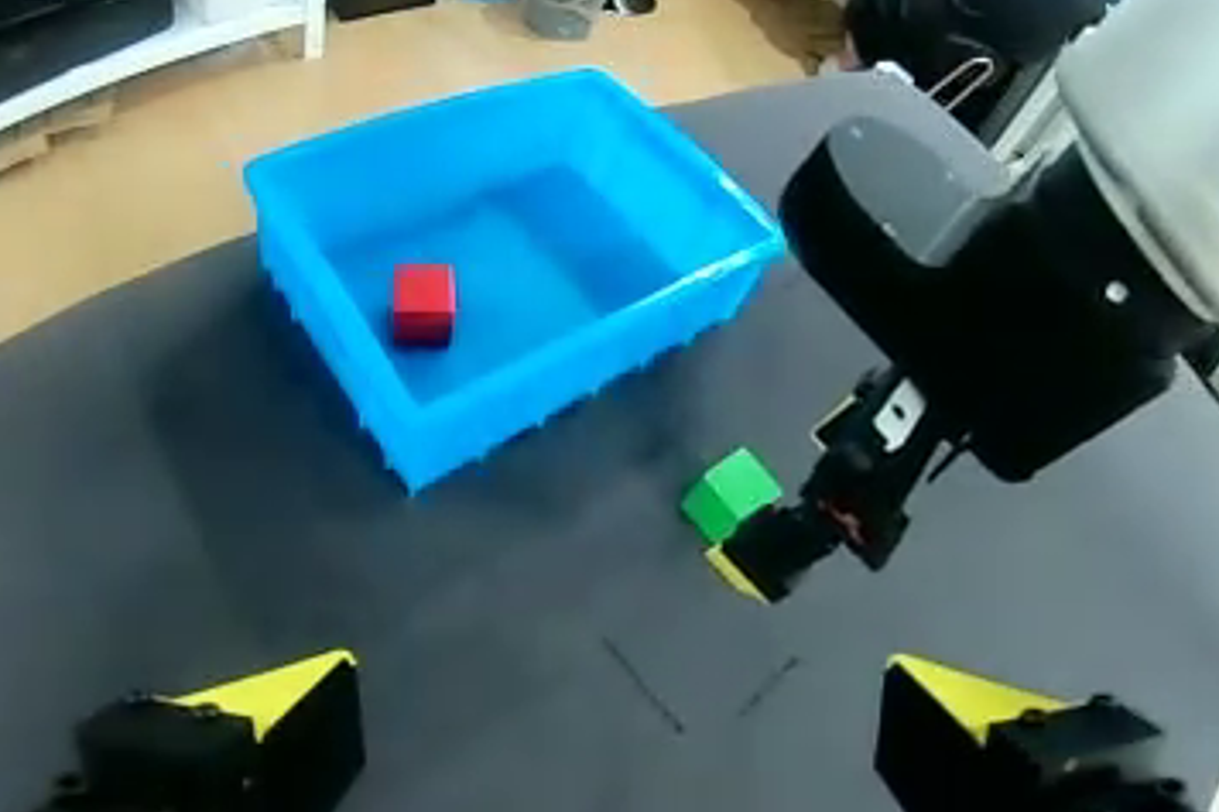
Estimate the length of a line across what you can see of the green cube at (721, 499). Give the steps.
Real size ≈ 4.3 cm
Opposite edges: (692, 522), (766, 466)
Apparent size = √((766 − 692)² + (522 − 466)²) = 93 px
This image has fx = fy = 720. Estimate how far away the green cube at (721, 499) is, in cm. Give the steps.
Depth = focal length × real size / apparent size = 720 × 4.3 / 93 = 33.3 cm
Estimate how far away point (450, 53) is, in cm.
172.9
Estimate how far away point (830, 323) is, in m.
0.446
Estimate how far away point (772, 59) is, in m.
2.230
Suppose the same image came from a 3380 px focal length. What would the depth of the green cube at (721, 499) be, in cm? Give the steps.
Depth = focal length × real size / apparent size = 3380 × 4.3 / 93 = 156.3 cm
